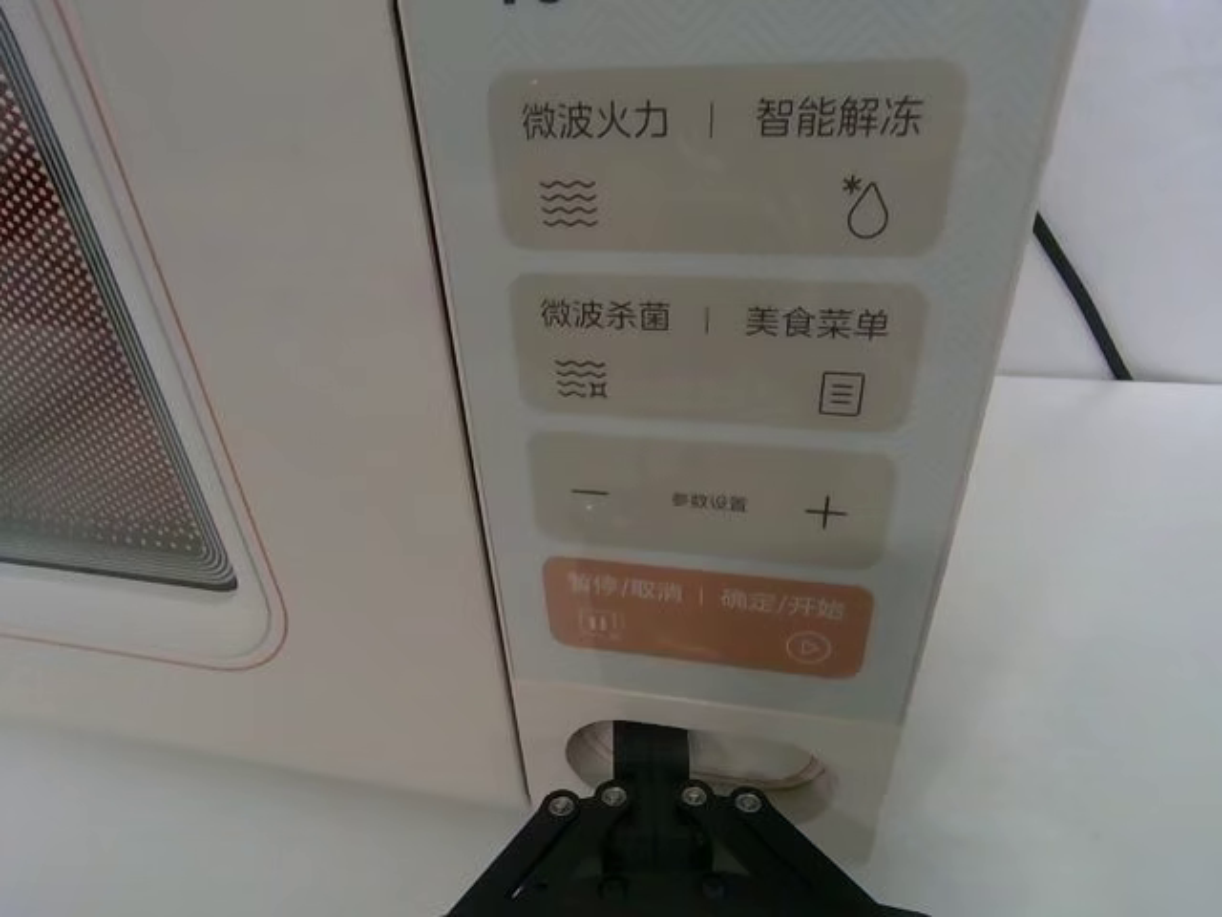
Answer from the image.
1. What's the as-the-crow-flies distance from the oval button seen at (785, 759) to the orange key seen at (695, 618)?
44 millimeters
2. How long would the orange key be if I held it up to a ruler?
60 millimeters
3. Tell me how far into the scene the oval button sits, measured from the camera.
158 millimeters
